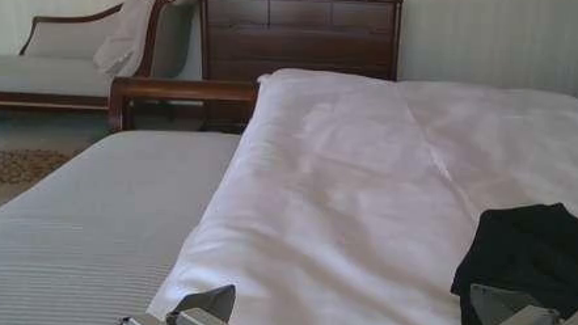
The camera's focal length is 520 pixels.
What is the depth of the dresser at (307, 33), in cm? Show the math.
Physical size ≈ 110.3 cm
Edge pixels: (202, 33), (399, 33)
Apparent size = 399 - 202 = 197 px
Depth = focal length * physical size / apparent size = 520 * 110.3 / 197 = 291.1 cm
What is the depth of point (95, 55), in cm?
297.8
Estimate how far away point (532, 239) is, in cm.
45.6
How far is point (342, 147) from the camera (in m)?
0.846
